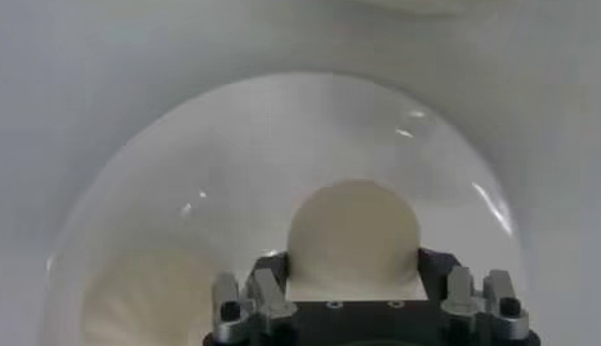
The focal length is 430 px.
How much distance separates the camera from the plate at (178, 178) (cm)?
Approx. 26.0 centimetres

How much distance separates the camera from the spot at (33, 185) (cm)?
Approx. 26.2 centimetres

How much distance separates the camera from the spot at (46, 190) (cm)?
Approx. 26.3 centimetres

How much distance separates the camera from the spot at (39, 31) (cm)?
Approx. 25.9 centimetres

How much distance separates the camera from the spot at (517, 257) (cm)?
Approx. 29.1 centimetres

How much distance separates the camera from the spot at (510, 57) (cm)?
Approx. 31.1 centimetres

